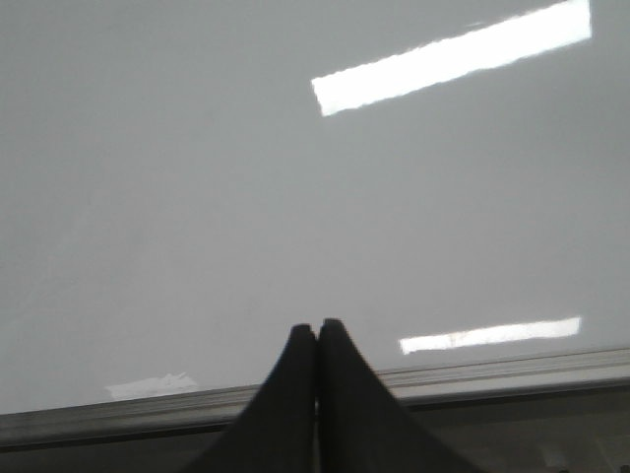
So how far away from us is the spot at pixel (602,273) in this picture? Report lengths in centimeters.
28.0 centimeters.
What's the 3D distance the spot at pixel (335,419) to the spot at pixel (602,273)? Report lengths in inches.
10.3 inches.
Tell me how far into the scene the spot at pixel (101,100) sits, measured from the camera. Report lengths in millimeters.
400 millimeters.
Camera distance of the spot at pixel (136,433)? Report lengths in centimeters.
32.5 centimeters.
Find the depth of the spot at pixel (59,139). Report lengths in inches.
15.8 inches.
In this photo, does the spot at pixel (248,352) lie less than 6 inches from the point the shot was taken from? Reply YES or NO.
NO.
